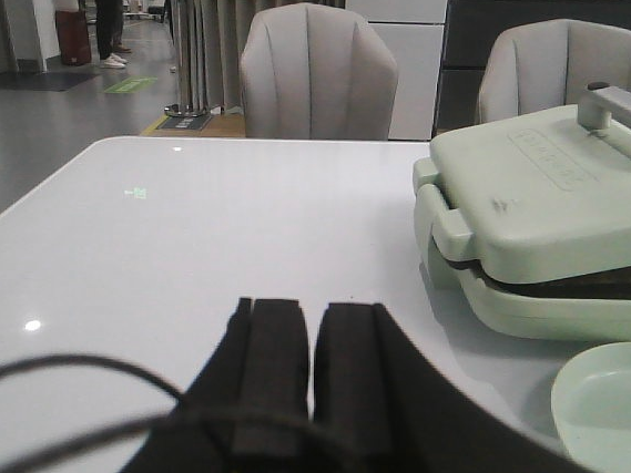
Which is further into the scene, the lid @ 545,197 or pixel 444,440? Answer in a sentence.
Of the lid @ 545,197 and pixel 444,440, the camera is farther from the lid @ 545,197.

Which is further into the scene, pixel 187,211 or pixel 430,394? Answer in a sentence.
Of pixel 187,211 and pixel 430,394, the camera is farther from pixel 187,211.

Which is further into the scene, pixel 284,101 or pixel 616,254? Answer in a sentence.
Of pixel 284,101 and pixel 616,254, the camera is farther from pixel 284,101.

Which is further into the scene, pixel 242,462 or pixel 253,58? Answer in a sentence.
Of pixel 242,462 and pixel 253,58, the camera is farther from pixel 253,58.

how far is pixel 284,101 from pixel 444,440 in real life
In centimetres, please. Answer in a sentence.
The direct distance between pixel 444,440 and pixel 284,101 works out to 168.8 cm.

